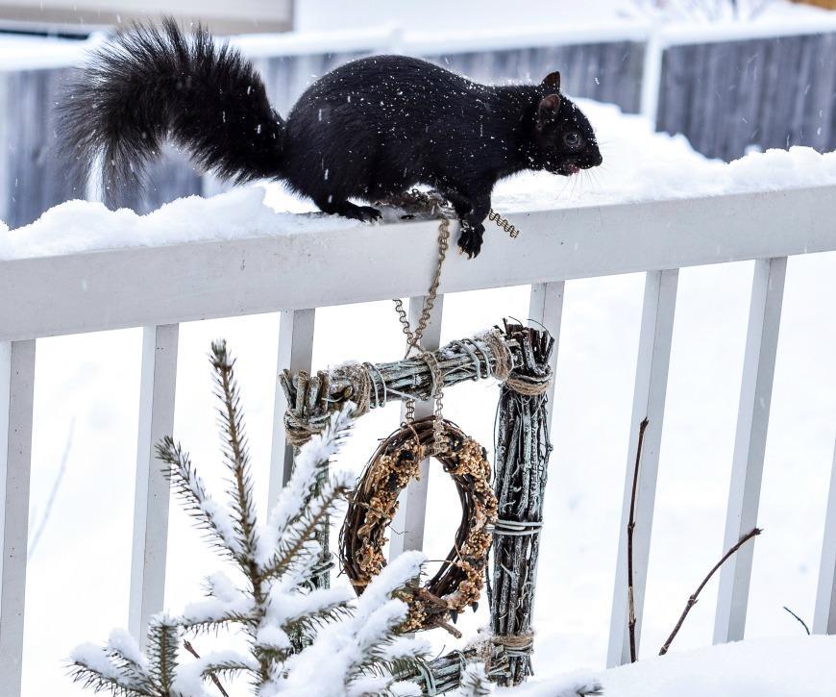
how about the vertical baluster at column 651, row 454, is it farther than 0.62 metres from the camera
yes
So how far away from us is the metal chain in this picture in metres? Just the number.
1.29
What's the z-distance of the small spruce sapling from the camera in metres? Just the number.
1.02
